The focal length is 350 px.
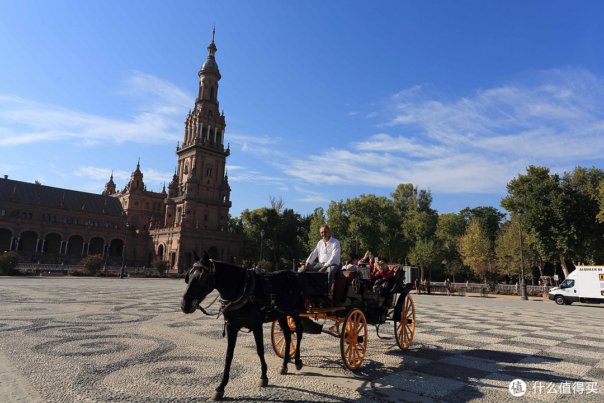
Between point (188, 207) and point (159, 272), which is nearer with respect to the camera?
point (159, 272)

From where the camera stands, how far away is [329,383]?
5.45m

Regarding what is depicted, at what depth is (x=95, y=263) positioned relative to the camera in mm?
39438

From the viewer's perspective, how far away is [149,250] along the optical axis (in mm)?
66125

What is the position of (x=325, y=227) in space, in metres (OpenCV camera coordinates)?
(0.49, 0.55, 7.29)

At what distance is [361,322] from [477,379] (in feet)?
7.31

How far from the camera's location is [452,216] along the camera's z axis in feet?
212

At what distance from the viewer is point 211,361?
6383 millimetres

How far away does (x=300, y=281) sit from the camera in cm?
627

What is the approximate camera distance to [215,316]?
1317cm

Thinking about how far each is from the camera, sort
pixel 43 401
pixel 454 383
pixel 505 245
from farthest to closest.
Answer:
pixel 505 245 > pixel 454 383 > pixel 43 401

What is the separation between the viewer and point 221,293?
5.14 meters

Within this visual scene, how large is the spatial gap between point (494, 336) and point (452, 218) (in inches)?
2307

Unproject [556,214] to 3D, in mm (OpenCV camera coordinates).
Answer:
(24370, 1260, 33094)

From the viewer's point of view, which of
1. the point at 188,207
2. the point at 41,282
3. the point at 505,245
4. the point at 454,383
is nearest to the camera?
the point at 454,383

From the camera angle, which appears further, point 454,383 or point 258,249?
point 258,249

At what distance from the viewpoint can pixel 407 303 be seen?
8484 mm

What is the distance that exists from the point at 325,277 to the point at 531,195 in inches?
1445

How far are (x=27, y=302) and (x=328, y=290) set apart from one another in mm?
13604

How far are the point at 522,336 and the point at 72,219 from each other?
265 feet

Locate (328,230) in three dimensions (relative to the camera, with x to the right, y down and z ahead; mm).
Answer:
(555, 627, 7367)

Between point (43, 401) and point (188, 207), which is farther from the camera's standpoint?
point (188, 207)

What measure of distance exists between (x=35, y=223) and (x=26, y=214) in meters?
3.84
